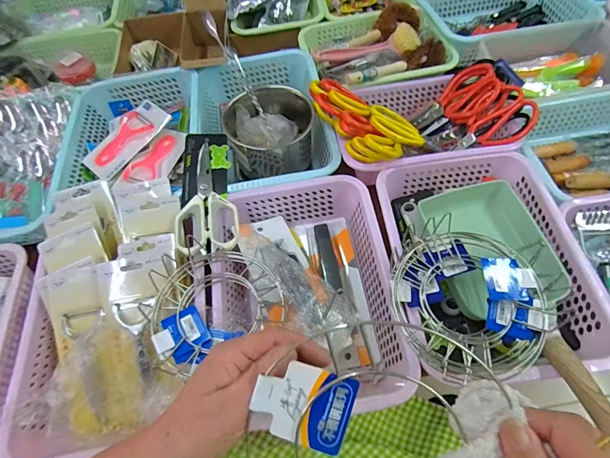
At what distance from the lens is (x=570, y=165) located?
2.120 feet

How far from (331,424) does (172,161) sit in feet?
1.873

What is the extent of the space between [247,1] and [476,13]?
57.0 cm

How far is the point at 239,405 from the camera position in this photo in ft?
0.748

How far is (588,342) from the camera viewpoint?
0.461 metres

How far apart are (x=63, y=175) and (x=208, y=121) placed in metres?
0.274

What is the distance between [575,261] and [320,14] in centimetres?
74.0

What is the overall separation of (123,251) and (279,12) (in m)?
0.685

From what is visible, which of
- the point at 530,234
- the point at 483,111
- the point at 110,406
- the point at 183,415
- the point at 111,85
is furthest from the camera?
the point at 111,85

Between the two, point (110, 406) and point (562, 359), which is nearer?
point (562, 359)

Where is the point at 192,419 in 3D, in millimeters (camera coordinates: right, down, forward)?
(-71, 121, 226)

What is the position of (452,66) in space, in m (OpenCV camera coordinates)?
(0.308, -0.338, 0.743)

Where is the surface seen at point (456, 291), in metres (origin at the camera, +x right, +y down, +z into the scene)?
(0.209, 0.086, 0.494)

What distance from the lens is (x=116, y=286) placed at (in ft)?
1.563

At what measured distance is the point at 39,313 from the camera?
0.495m

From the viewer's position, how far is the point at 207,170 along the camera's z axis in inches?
23.45

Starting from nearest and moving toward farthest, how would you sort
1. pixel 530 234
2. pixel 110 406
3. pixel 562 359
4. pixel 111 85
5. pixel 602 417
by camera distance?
pixel 602 417
pixel 562 359
pixel 110 406
pixel 530 234
pixel 111 85

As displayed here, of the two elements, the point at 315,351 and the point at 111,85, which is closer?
the point at 315,351

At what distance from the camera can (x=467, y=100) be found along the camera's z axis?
2.129 ft

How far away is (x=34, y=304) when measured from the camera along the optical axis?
19.62 inches

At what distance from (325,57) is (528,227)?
52.0cm

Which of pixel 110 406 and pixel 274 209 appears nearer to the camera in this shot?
pixel 110 406

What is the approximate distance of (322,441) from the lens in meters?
0.230
